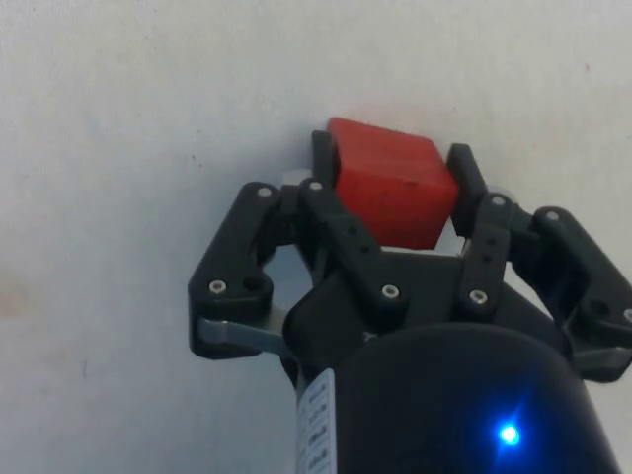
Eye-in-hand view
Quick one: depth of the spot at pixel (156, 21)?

It's 9.3 inches away.

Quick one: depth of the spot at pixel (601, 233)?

It's 12.5 inches away.

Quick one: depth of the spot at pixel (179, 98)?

It's 10.0 inches away.

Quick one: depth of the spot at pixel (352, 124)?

It's 10.0 inches away.

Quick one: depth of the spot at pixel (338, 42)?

It's 9.7 inches away.

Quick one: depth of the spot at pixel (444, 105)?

It's 10.5 inches away.

